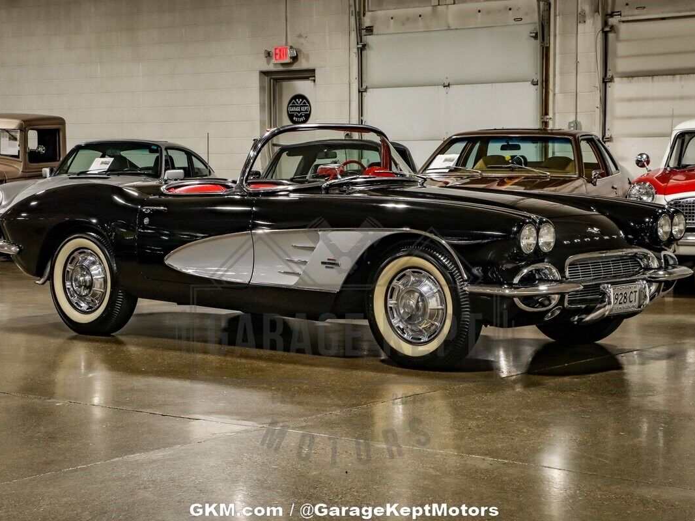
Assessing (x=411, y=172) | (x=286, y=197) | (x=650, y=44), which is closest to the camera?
(x=286, y=197)

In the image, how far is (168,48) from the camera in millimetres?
18602

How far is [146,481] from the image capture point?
3.51 m

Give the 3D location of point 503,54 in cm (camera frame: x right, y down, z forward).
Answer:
(240, -318, 1576)

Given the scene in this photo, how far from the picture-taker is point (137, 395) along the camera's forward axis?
4939mm

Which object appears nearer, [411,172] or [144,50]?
[411,172]

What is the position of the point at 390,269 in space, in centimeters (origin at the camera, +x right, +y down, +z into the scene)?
(23, 5, 552)

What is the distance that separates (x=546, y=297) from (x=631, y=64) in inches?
416

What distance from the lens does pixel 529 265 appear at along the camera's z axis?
5229 millimetres

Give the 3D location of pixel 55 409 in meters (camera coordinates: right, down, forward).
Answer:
(-1.33, 0.68, 4.66)

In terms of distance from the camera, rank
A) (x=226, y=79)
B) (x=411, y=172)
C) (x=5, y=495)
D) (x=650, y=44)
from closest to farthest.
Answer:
(x=5, y=495) < (x=411, y=172) < (x=650, y=44) < (x=226, y=79)

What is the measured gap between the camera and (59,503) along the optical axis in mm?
3279

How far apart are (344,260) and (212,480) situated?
2.27 m

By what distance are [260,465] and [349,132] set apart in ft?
11.6

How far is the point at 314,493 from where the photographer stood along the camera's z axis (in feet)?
11.1

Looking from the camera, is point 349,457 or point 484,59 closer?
point 349,457

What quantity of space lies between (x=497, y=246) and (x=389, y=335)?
79 cm

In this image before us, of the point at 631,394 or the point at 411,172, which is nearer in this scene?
the point at 631,394

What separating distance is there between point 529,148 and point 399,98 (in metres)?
7.80

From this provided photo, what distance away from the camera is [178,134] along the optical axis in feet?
61.4

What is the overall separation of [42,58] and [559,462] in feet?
60.2

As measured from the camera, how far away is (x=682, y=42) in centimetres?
1451

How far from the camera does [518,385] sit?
16.8 ft
